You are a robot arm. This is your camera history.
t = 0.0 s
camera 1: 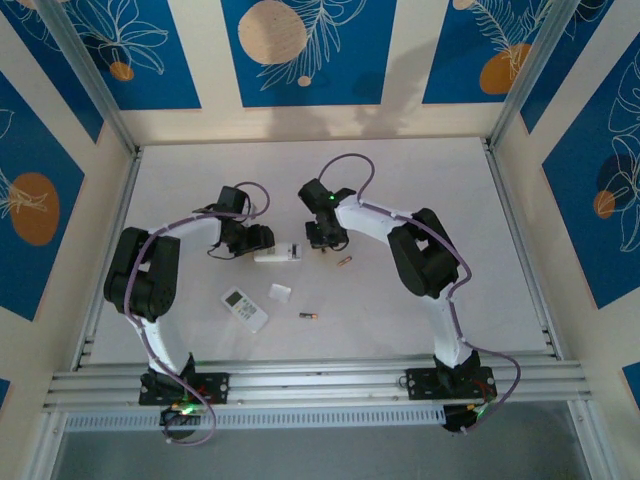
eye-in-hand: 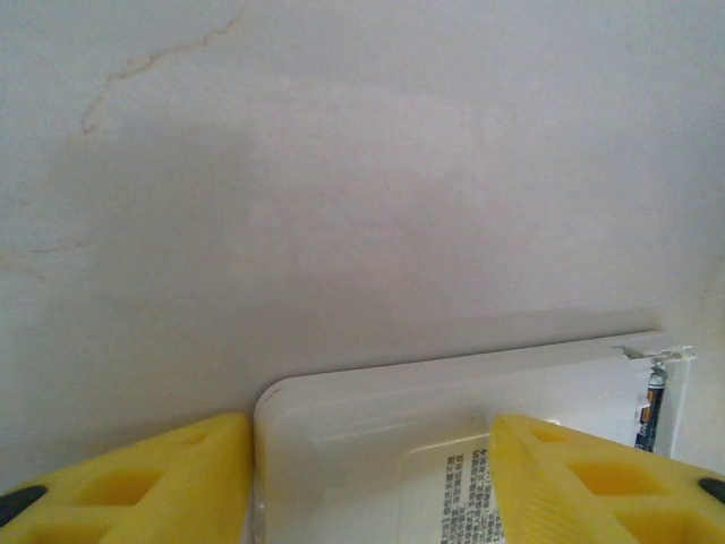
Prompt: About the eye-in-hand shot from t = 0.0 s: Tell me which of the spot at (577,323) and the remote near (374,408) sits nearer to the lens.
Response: Of the spot at (577,323) and the remote near (374,408), the one in front from the camera's view is the remote near (374,408).

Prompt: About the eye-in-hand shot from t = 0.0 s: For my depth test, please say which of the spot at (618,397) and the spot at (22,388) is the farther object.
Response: Comparing how far the spot at (618,397) and the spot at (22,388) are from the camera, the farther is the spot at (618,397).

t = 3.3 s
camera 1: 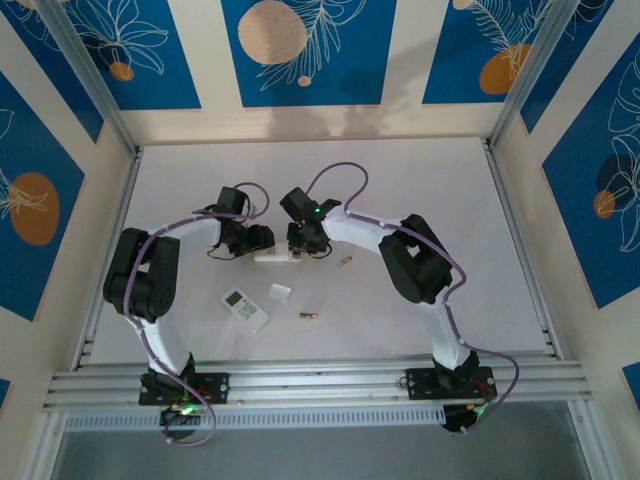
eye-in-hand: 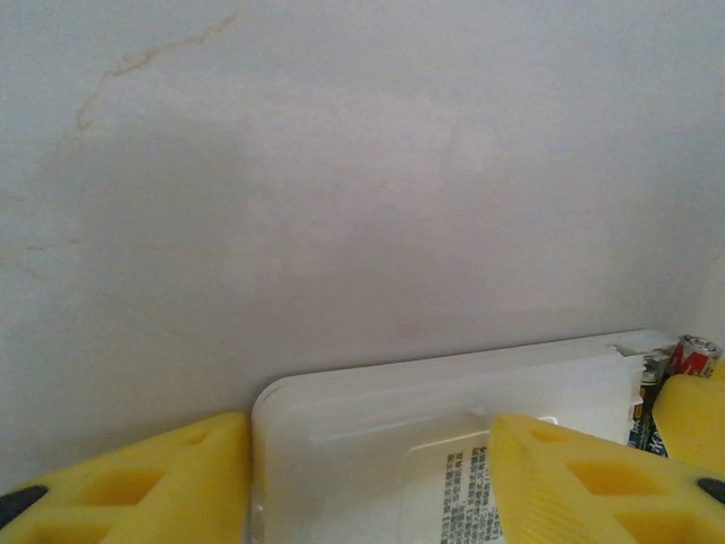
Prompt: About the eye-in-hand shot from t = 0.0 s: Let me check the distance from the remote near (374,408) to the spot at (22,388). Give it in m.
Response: From the remote near (374,408) to the spot at (22,388) it is 0.061 metres.

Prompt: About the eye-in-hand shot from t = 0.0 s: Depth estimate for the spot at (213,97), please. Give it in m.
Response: Seen from the camera, the spot at (213,97) lies at a depth of 0.077 metres.

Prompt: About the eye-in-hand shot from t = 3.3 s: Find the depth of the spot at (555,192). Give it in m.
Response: The range from the camera to the spot at (555,192) is 0.112 metres.

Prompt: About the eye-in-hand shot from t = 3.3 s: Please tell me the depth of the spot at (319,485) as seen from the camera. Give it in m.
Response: Measured from the camera, the spot at (319,485) is 0.083 metres away.

